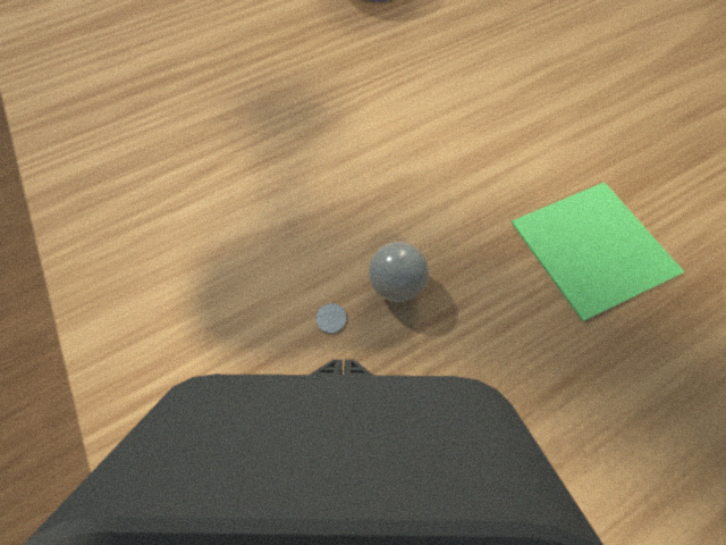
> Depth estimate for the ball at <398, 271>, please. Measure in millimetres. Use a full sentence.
The ball at <398, 271> has a depth from the camera of 232 millimeters.
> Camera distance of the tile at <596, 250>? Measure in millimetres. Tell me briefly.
The depth at the tile at <596, 250> is 276 millimeters.
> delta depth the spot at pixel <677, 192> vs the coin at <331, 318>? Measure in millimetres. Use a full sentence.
The spot at pixel <677, 192> sits deeper in the scene than the coin at <331, 318>, by 40 millimeters.
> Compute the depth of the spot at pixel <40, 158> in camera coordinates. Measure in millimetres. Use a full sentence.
Along the camera's viewing axis, the spot at pixel <40, 158> is 325 millimeters out.
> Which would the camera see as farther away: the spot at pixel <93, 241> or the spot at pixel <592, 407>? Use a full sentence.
Checking the spot at pixel <93, 241> against the spot at pixel <592, 407>, the farther from the camera turns out to be the spot at pixel <93, 241>.
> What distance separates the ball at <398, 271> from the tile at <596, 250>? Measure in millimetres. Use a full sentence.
The ball at <398, 271> and the tile at <596, 250> are 155 millimeters apart.
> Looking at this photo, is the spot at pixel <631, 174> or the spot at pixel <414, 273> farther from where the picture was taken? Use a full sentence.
Checking the spot at pixel <631, 174> against the spot at pixel <414, 273>, the farther from the camera turns out to be the spot at pixel <631, 174>.
